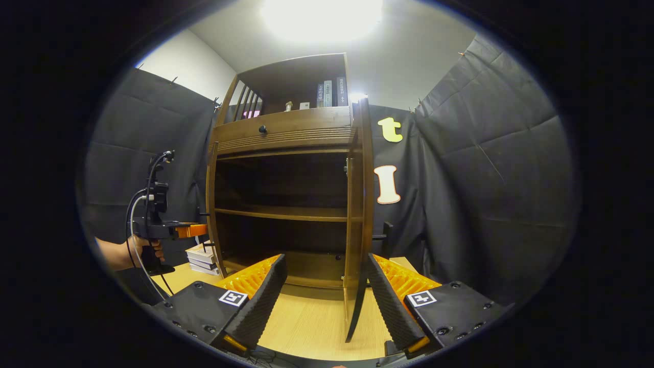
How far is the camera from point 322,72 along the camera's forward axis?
0.624 m

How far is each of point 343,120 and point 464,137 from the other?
0.683 metres

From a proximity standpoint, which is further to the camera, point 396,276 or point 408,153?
point 408,153

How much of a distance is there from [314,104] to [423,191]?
94.9 centimetres

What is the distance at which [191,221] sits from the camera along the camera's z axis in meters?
1.043

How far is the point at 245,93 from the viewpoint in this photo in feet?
2.501

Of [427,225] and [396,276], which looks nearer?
[396,276]

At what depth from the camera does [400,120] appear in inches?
48.67

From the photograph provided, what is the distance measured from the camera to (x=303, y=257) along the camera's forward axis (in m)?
0.776

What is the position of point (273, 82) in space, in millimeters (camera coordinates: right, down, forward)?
(-307, -677, 706)

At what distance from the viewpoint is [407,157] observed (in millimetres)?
1188

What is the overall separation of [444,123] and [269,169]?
112.8cm

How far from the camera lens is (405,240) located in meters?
1.113

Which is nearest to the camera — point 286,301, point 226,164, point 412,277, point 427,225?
point 412,277

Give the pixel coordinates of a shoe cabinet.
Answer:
(286, 204)

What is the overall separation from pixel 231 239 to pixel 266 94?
0.977m

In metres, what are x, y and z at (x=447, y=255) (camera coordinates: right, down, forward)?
(0.682, 0.440, 0.679)

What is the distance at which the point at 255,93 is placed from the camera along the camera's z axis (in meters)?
0.803
